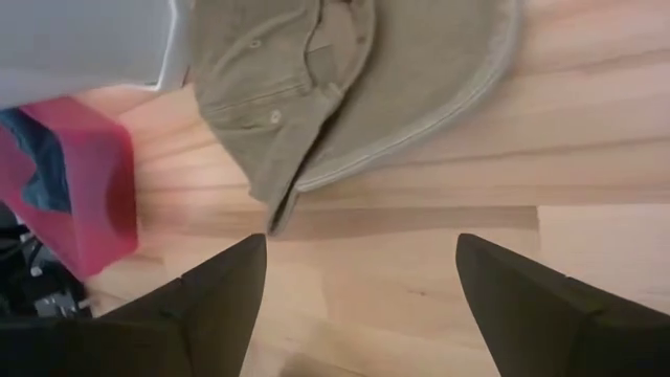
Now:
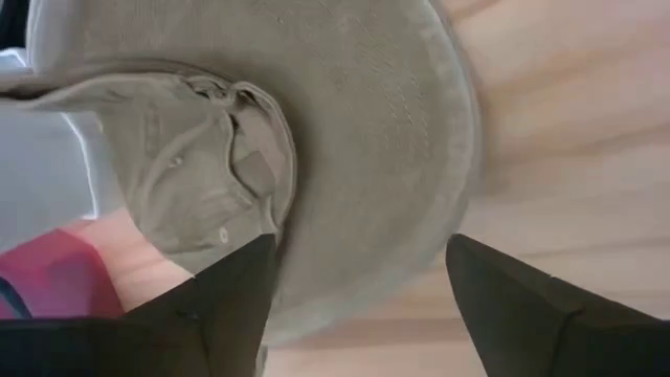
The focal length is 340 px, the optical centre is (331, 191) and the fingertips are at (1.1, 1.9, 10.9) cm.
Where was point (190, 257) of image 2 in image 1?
[235, 135]
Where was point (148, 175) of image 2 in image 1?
[223, 55]
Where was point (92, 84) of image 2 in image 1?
out of view
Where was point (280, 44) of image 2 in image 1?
out of view
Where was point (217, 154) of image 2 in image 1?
[295, 42]
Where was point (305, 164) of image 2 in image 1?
[374, 52]
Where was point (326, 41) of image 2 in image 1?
out of view
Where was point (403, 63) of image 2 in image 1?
out of view
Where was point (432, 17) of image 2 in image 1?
out of view
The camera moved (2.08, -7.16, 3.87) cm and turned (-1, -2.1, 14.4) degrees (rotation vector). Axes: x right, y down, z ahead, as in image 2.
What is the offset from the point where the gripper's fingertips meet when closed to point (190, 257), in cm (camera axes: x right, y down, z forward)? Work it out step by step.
Match in image 1: (235, 135)
Lens distortion: small
Without the rotation = (235, 135) rotated by (1, 2.1, -14.4) degrees = (236, 153)
Disparity in y = 153 − 257 = -104 px
Pixels from centre = 153 − 191 = -38 px
Depth = (focal length × move down − pixels from centre × move ahead) / disparity = (340 × (-7.16) − (-38) × 3.87) / (-104) = (-2434.4 − (-147.06)) / (-104) = -2287.34 / (-104) = 22.0 cm
Right of the camera = (x − centre x) × depth / focal length = (190 − 331) × 22.0 / 340 = -9.1 cm
Down from the camera = (y − centre y) × depth / focal length = (257 − 191) × 22.0 / 340 = 4.3 cm
Offset = (right, down, depth) − fingertips = (-9.1, 4.3, 22.0) − (1.1, 1.9, 10.9) = (-10.2, 2.4, 11.1) cm
If I closed now, would that point be between the fingertips? no
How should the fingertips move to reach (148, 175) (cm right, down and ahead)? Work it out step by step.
Match in image 1: (223, 55)
Lens distortion: small
Without the rotation = (223, 55) rotated by (1, 2.1, -14.4) degrees = (205, 79)
Disparity in y = 79 − 175 = -96 px
Pixels from centre = 79 − 191 = -112 px
Depth = (focal length × move down − pixels from centre × move ahead) / disparity = (340 × (-7.16) − (-112) × 3.87) / (-96) = (-2434.4 − (-433.44)) / (-96) = -2000.96 / (-96) = 20.8 cm
Right of the camera = (x − centre x) × depth / focal length = (148 − 331) × 20.8 / 340 = -11.2 cm
Down from the camera = (y − centre y) × depth / focal length = (175 − 191) × 20.8 / 340 = -1.0 cm
Offset = (right, down, depth) − fingertips = (-11.2, -1.0, 20.8) − (1.1, 1.9, 10.9) = (-12.3, -2.9, 9.9) cm
If I closed now, would that point be between the fingertips? no
